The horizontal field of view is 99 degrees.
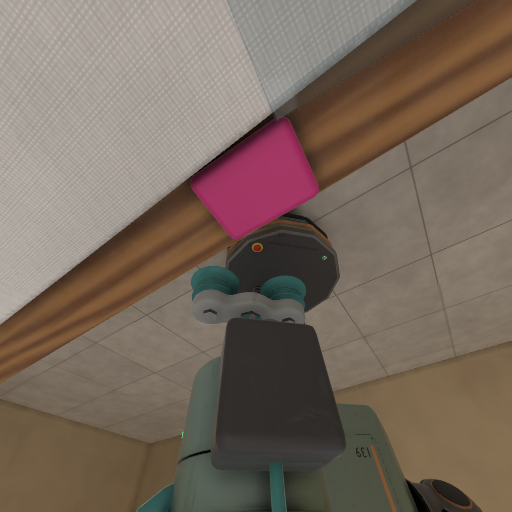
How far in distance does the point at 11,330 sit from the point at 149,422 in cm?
307.0

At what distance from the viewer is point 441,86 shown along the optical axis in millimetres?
268

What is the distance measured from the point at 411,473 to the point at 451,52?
2584 mm

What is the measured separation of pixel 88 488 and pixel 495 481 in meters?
3.878

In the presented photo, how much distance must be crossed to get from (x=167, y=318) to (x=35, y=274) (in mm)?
1329

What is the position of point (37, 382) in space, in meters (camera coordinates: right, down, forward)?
(-2.105, 1.219, 2.103)

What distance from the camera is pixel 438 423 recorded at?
5.846 feet

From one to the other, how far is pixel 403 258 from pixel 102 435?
13.182 ft

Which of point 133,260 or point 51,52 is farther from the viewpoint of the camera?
point 133,260

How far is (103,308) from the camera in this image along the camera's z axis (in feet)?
1.601

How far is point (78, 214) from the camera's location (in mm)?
302

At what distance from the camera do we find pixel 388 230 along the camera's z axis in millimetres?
1197

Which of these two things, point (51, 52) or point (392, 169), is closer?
point (51, 52)

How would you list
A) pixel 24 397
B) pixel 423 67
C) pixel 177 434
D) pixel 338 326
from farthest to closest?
pixel 177 434 > pixel 24 397 > pixel 338 326 > pixel 423 67

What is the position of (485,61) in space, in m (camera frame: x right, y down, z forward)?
(0.268, -0.227, 0.255)

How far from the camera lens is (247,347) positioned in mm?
66

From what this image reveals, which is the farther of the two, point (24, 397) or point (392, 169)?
point (24, 397)

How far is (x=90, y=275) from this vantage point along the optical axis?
431 millimetres

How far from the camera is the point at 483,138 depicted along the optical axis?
3.079 feet

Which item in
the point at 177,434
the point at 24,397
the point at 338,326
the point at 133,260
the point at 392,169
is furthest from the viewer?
the point at 177,434

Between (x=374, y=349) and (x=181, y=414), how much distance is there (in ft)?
7.722

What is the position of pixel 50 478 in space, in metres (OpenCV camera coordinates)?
(-2.187, 2.368, 2.324)

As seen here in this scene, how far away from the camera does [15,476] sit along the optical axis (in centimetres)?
214.7
